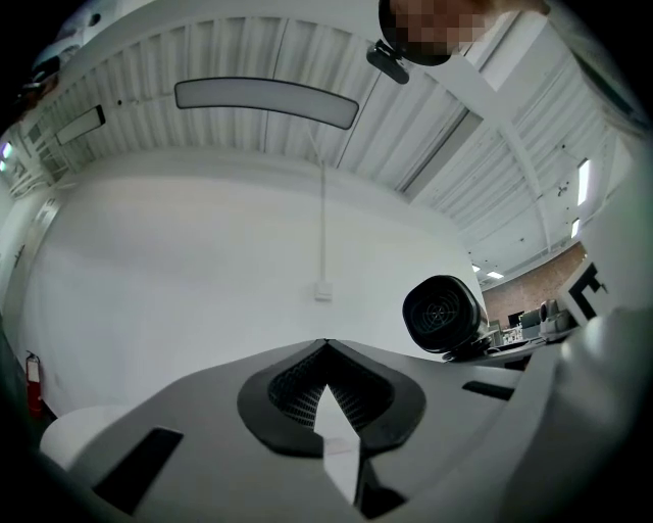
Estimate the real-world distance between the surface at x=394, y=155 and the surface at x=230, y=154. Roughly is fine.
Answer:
149 centimeters
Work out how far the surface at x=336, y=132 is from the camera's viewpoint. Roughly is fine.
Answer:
106 centimeters
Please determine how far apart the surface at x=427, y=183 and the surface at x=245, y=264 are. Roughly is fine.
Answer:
169 centimeters
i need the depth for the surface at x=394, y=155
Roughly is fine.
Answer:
121 centimeters
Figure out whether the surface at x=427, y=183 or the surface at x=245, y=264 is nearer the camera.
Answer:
The surface at x=245, y=264
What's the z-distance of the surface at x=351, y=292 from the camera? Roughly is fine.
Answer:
83 centimeters
